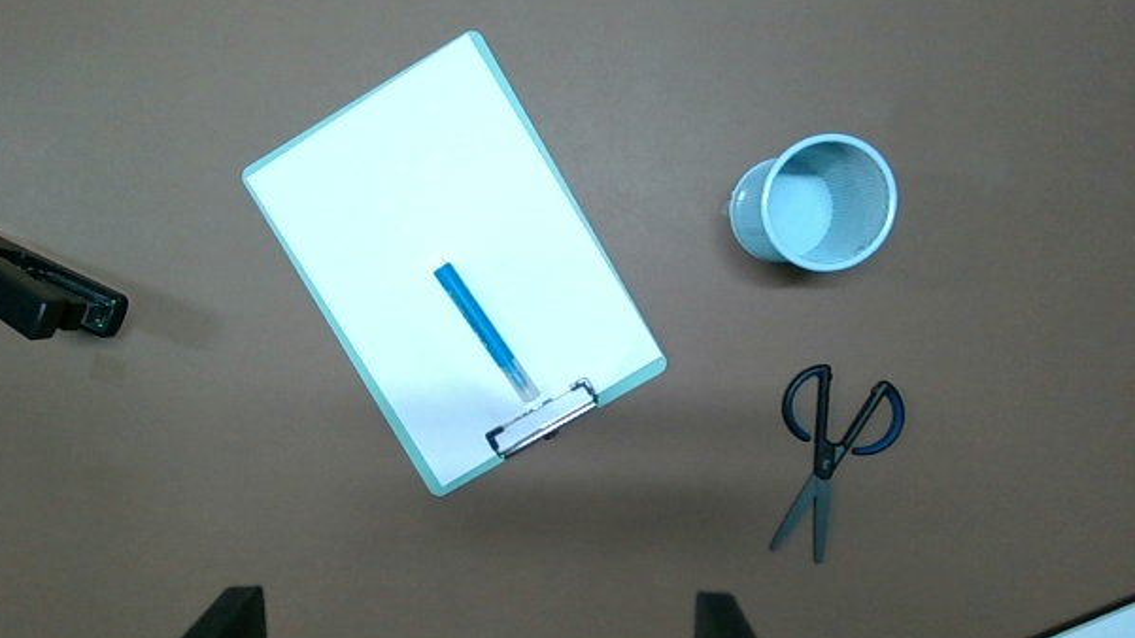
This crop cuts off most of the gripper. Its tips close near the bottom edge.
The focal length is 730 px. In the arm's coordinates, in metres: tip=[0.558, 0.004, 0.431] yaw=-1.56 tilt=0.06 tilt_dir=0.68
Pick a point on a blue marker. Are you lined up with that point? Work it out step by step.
Blue marker: at (444, 274)
Spot straight below the gripper: (536, 381)
Error right in the picture ≈ -0.071 m
Error up in the picture ≈ 0.087 m
Picture right, in the arm's axes = (cos(yaw), sin(yaw)) = (cos(-1.56), sin(-1.56)) = (0.011, -1.000)
Picture up, in the arm's axes = (-sin(yaw), cos(yaw)) = (1.000, 0.011)
Move = error right · picture right + error up · picture up = -0.071 · (0.011, -1.000) + 0.087 · (1.000, 0.011) = (0.086, 0.072) m
New position = tip + move = (0.558, 0.004) + (0.086, 0.072) = (0.644, 0.076) m
Length of the move = √(0.086² + 0.072²) = 0.112 m
Lined up (within 0.02 m)? 0.112 ≥ 0.02, so no
